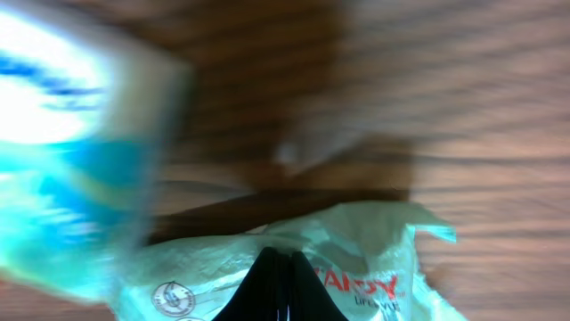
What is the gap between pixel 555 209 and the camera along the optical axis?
99 mm

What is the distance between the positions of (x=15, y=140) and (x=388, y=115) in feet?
0.361

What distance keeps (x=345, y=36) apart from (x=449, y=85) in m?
0.033

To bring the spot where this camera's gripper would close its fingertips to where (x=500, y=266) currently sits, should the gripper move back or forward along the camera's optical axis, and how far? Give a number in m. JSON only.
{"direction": "forward", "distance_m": 0.018}

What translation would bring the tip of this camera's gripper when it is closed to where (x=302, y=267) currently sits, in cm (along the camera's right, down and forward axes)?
(0.5, -0.5, -1.8)

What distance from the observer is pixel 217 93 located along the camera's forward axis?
0.276 feet

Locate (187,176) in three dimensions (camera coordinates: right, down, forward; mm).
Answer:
(-34, 5, 98)

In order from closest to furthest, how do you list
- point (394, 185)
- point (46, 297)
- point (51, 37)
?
point (51, 37), point (394, 185), point (46, 297)

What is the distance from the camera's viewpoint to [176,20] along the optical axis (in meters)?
0.075

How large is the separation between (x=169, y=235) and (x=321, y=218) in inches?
2.33

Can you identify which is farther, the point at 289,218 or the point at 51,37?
the point at 289,218

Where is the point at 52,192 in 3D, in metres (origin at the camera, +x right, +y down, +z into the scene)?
(-0.073, 0.009, 0.089)

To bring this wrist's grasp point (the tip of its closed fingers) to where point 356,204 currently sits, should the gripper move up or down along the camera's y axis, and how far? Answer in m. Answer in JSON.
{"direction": "up", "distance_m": 0.019}

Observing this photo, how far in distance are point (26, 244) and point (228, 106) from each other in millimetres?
83

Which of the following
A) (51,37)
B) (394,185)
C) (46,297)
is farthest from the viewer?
(46,297)

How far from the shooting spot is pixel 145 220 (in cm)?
10.4

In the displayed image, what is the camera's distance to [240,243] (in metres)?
0.100

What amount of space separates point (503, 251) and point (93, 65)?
0.151m

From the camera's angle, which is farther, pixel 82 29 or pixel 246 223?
pixel 246 223

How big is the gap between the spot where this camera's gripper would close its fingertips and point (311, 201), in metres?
0.023

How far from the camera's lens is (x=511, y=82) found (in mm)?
80

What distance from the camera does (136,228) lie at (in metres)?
0.102

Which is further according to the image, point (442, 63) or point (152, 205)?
point (152, 205)

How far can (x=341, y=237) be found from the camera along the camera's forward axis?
93 mm

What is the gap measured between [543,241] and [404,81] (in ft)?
0.278

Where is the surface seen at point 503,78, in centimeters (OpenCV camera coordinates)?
(6.0, -2.3, 7.9)

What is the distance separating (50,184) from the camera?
0.288 feet
